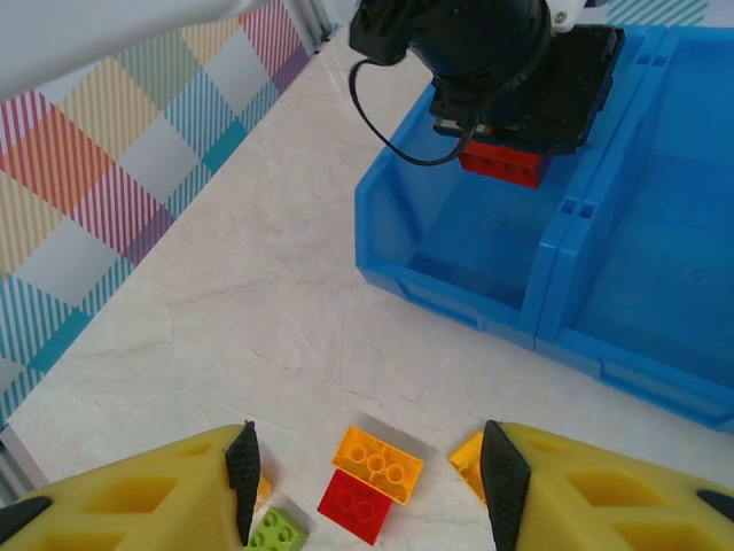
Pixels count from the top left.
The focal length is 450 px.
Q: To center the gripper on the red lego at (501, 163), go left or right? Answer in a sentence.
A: For the red lego at (501, 163), it's right.
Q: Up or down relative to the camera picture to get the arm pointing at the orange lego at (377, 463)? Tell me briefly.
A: Down, toward the orange lego at (377, 463).
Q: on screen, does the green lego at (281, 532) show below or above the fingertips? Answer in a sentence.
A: In the image, the green lego at (281, 532) is below the fingertips.
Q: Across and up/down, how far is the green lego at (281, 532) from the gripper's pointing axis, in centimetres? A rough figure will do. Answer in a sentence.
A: The gripper should go 6 cm left and 24 cm down.
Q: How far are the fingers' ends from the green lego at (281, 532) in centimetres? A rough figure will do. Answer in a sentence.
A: It measures 28 cm.
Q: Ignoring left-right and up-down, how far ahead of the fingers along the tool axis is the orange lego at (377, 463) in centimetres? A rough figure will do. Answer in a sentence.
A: It's 16 cm.
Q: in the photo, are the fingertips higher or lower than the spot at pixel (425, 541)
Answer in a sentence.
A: In the photo, the fingertips appear higher than the spot at pixel (425, 541).
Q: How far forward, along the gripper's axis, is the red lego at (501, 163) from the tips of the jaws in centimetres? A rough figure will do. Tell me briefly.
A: Roughly 26 cm ahead of the tips.
